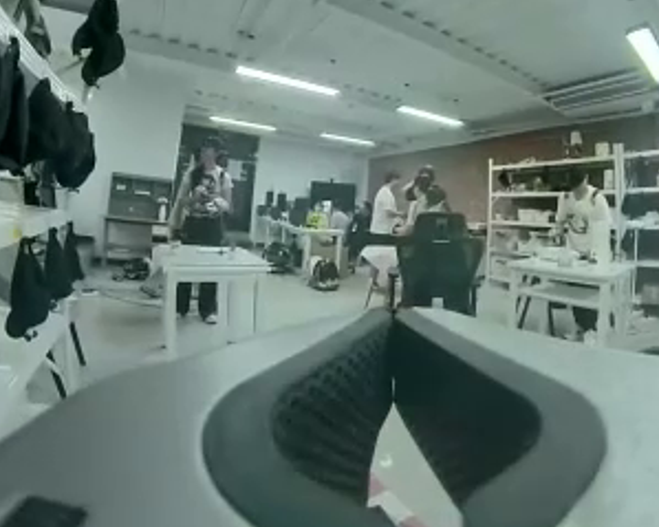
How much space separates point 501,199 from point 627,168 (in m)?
1.934

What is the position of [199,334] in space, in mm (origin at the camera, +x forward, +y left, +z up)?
(2853, 1066, -611)

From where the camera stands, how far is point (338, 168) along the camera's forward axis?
5.192 m

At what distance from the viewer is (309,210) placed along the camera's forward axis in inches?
201.21

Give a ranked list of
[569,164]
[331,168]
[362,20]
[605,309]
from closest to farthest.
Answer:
[605,309]
[362,20]
[569,164]
[331,168]

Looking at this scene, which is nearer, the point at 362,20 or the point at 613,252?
the point at 362,20

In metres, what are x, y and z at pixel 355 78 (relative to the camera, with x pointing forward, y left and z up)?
(3.938, -0.306, 2.437)

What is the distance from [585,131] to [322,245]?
413.0cm

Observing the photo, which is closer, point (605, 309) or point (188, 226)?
point (605, 309)

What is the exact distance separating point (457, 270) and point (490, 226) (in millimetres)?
3316

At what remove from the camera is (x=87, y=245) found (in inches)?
160.49

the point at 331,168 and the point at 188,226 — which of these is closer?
the point at 188,226

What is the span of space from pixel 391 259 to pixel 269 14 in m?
2.625

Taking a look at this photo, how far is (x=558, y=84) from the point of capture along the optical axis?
128.79 inches

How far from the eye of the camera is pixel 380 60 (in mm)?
3297

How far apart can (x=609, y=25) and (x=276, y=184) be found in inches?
184.46

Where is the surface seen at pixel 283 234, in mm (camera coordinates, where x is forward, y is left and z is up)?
(5362, 734, 436)

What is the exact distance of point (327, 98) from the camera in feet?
14.298

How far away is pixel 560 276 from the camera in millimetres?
1945

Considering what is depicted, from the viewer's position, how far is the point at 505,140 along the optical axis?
4.333 meters

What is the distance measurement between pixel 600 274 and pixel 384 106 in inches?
137.78

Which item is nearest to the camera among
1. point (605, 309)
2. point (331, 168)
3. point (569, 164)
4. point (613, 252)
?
point (605, 309)

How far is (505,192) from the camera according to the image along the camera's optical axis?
4.437m
